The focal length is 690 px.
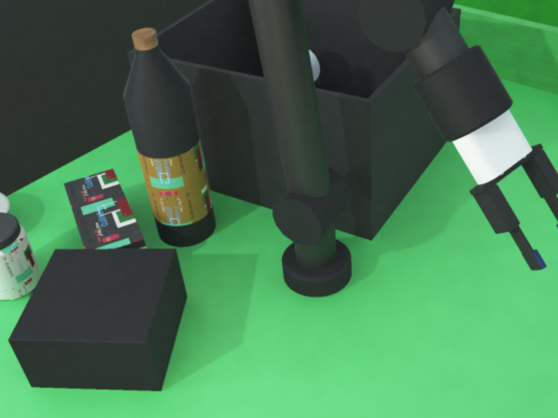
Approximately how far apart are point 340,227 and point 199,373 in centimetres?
30.9

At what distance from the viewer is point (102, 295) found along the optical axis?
2.656ft

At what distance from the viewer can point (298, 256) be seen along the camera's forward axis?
2.925 feet

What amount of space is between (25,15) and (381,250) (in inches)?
35.04

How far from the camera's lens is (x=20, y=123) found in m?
1.453

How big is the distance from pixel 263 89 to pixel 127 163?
1.221ft

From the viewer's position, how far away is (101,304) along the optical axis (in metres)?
0.797

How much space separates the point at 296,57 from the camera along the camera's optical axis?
724mm

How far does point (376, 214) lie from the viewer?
0.963m

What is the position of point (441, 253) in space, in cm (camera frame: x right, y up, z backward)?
(22.1, -6.0, -94.4)

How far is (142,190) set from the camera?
3.695 ft

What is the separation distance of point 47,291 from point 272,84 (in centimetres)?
36.8

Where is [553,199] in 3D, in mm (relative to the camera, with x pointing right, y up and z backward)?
(277, 9, -707)

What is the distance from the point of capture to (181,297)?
2.924 ft

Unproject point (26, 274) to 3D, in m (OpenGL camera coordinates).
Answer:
(-0.346, -0.090, -0.932)

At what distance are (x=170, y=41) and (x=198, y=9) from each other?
0.086 metres

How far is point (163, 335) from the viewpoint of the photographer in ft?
2.657
